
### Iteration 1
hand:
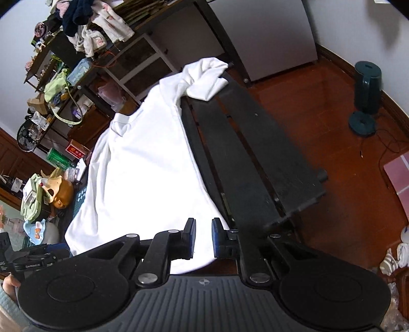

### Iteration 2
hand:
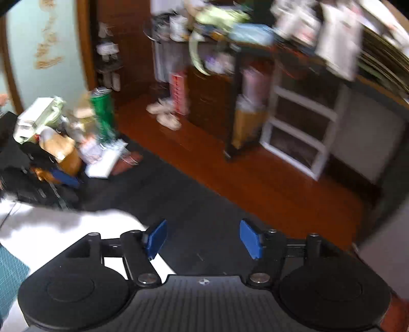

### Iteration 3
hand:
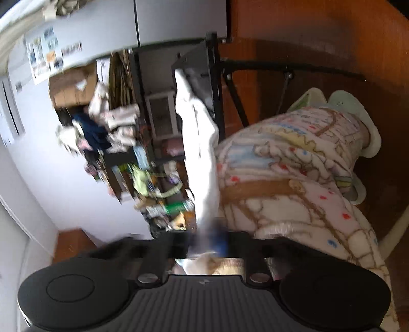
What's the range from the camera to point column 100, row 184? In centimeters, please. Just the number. 205.5
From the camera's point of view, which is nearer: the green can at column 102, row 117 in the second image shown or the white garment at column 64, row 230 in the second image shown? white garment
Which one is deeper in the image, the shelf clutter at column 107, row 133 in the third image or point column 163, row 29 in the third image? shelf clutter at column 107, row 133 in the third image
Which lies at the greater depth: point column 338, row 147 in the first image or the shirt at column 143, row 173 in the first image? point column 338, row 147 in the first image
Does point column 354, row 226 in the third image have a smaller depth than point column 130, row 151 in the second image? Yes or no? Yes.
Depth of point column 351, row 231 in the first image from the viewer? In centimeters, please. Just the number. 51.0
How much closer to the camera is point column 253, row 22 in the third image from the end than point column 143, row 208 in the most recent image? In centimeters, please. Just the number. 132.2
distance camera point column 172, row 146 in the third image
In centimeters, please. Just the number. 173.7
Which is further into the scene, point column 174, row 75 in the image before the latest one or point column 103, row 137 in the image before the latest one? point column 174, row 75 in the image before the latest one
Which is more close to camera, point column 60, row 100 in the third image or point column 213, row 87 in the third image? point column 213, row 87 in the third image
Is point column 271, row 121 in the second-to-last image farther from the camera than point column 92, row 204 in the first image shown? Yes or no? Yes.
